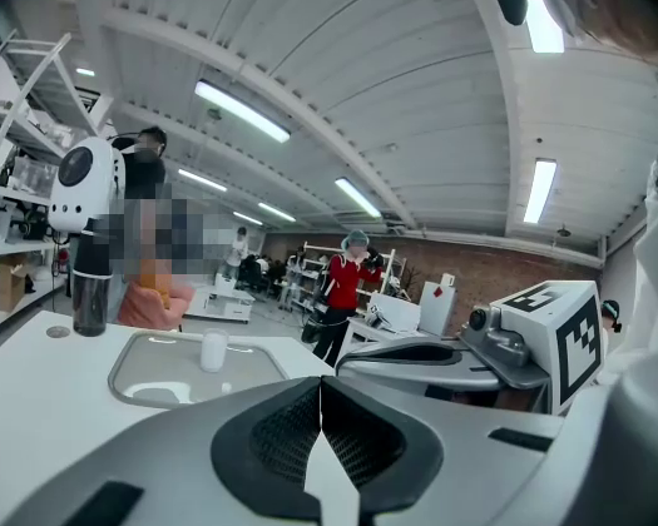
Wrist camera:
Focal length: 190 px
| cup position in the image | (213, 350) |
| true distance pixel (300, 132) to pixel (420, 201) | 2.4 m |
| pixel (197, 138) camera depth | 2.6 m |
